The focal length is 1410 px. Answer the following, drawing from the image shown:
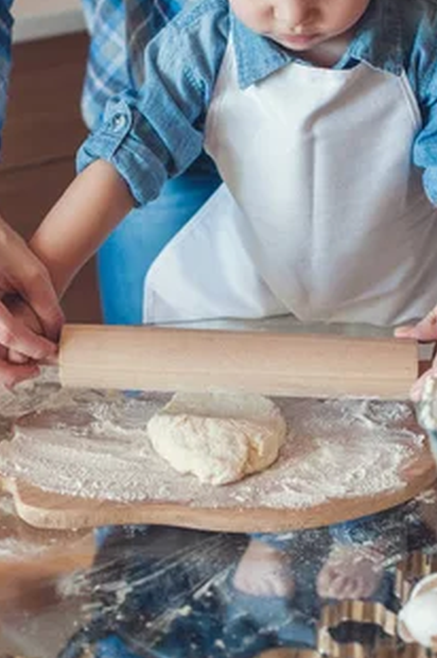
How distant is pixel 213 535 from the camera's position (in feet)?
3.15

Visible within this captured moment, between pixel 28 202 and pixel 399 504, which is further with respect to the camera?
pixel 28 202

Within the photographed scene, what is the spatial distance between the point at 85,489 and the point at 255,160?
1.25ft

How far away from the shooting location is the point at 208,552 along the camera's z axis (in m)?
0.94

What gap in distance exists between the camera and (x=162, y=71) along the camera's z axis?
119cm

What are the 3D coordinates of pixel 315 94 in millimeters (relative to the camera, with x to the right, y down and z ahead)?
(80, -194, 1187)

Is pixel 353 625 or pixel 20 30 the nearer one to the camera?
pixel 353 625

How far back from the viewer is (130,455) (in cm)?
102

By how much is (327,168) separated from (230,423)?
31cm

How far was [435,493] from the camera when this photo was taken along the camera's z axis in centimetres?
99

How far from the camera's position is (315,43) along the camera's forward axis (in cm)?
116

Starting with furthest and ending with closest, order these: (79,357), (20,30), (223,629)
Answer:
(20,30)
(79,357)
(223,629)

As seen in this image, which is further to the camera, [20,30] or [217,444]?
[20,30]

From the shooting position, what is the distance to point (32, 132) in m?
2.01

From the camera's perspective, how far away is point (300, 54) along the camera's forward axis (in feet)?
3.87

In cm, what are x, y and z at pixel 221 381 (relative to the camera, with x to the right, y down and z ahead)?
(0, 4, 101)

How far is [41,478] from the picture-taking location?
0.99m

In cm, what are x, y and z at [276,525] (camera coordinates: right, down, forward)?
(4, 13, 95)

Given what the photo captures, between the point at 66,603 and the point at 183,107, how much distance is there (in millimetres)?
472

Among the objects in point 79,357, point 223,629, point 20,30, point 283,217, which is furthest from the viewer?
point 20,30

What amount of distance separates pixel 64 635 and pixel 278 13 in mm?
487

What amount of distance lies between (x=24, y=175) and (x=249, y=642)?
1.27m

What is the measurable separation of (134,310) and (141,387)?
1.36ft
